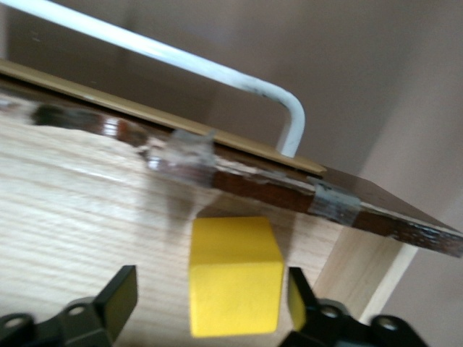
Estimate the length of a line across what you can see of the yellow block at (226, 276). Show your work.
Real span ~ 5.0 cm
Opposite edges: (189, 277), (282, 275)
Span in pixels = sqrt((282 - 189)**2 + (277 - 275)**2) = 93 px
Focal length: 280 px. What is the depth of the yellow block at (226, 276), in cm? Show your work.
Depth = focal length * real span / span in pixels = 280 * 5.0 / 93 = 15.1 cm
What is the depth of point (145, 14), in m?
0.236
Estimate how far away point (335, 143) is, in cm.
28.8
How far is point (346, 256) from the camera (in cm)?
17.6
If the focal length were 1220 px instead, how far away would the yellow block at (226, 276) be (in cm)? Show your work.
Depth = focal length * real span / span in pixels = 1220 * 5.0 / 93 = 65.6 cm
